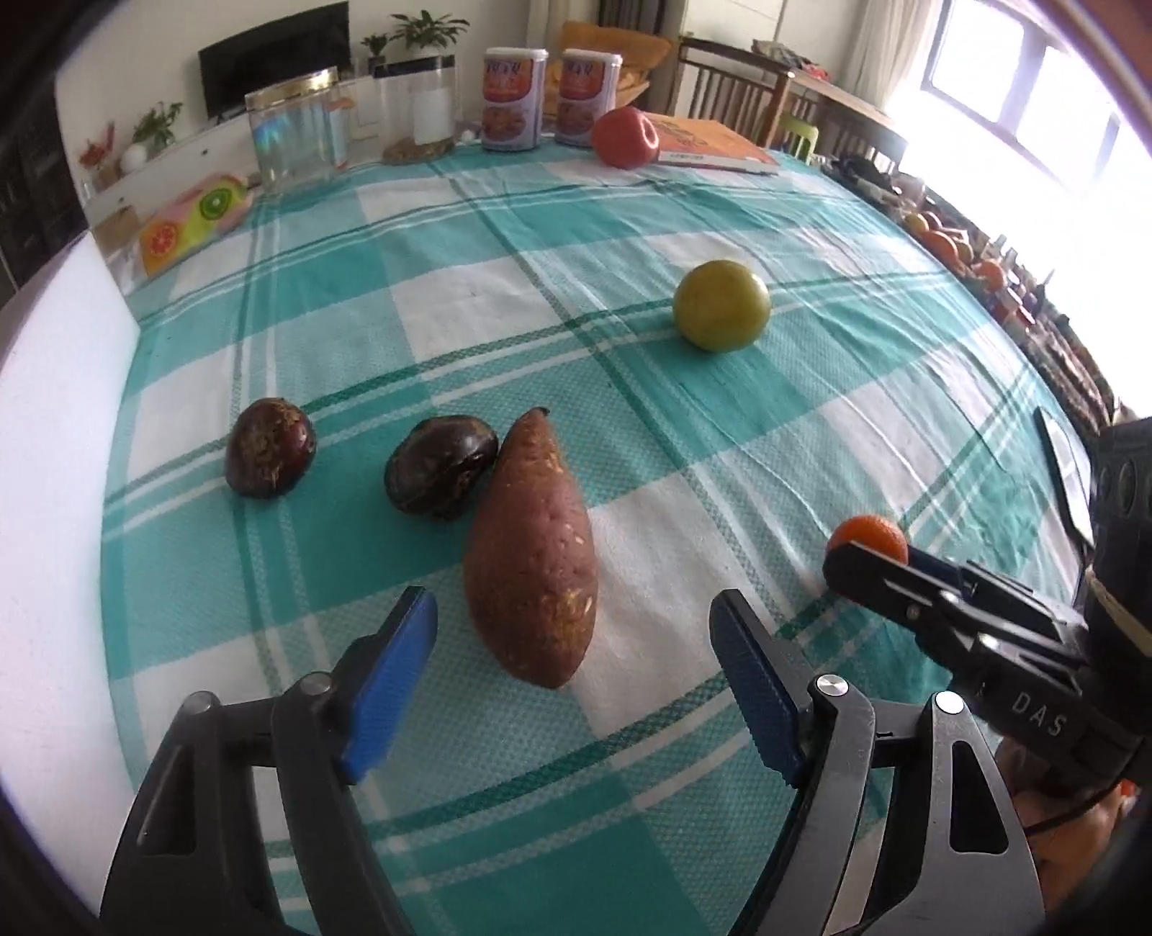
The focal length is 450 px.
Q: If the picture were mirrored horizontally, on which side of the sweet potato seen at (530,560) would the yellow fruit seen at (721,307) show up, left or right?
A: Left.
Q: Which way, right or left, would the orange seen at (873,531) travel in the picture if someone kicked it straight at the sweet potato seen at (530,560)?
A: Left.
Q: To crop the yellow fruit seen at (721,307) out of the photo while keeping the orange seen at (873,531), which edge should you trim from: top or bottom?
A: Top.
